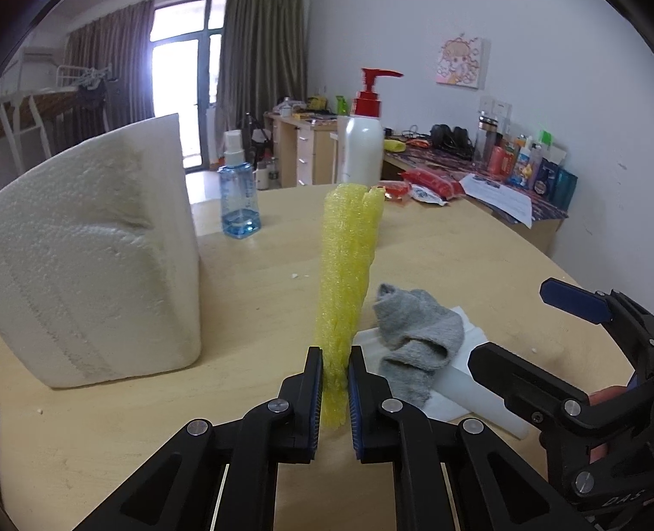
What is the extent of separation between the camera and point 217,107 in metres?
2.664

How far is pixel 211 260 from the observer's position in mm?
269

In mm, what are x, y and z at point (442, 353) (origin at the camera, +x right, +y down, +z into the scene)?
(76, 57, 157)

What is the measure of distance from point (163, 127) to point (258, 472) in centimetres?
18.8

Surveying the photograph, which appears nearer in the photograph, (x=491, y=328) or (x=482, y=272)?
(x=491, y=328)

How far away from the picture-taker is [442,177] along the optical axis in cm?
47.8

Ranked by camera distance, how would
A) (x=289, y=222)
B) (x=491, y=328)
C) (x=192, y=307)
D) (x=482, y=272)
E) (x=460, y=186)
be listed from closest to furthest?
(x=192, y=307), (x=491, y=328), (x=482, y=272), (x=289, y=222), (x=460, y=186)

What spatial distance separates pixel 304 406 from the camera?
0.254 feet

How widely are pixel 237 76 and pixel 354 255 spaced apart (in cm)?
349.9

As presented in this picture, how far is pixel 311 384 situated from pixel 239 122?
3422mm

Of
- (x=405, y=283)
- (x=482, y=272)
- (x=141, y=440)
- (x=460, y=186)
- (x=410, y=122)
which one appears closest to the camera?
(x=141, y=440)

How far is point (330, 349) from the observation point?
98mm

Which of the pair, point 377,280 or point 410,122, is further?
point 410,122

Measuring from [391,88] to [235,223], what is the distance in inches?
67.20

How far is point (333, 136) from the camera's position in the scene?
1137 mm

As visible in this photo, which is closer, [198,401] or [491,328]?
[198,401]

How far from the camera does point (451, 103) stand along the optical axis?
3.458ft

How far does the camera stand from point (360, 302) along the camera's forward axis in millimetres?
95

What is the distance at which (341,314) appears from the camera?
0.093 m

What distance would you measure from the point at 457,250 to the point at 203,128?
3579 millimetres

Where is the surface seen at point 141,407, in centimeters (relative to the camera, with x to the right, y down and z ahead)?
(-12.9, 9.4, 12.9)

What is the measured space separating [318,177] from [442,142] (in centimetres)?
82.1

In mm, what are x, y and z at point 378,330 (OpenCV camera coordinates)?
(41, 51, 199)
